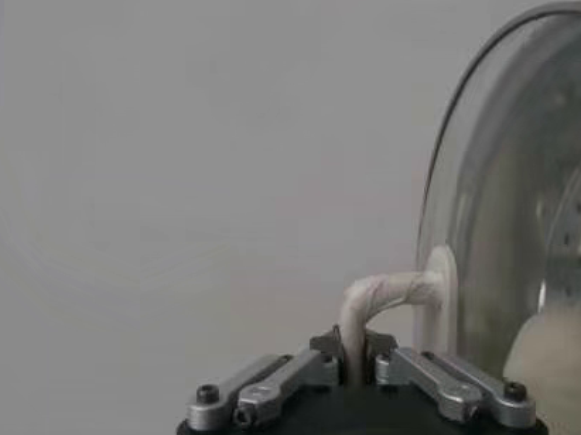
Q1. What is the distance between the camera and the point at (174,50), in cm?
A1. 53.2

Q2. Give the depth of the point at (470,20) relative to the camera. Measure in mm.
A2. 526

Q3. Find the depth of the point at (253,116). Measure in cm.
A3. 52.7

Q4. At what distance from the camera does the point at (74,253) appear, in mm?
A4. 519

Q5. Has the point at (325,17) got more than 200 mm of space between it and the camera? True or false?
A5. True

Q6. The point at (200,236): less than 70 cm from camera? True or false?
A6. True

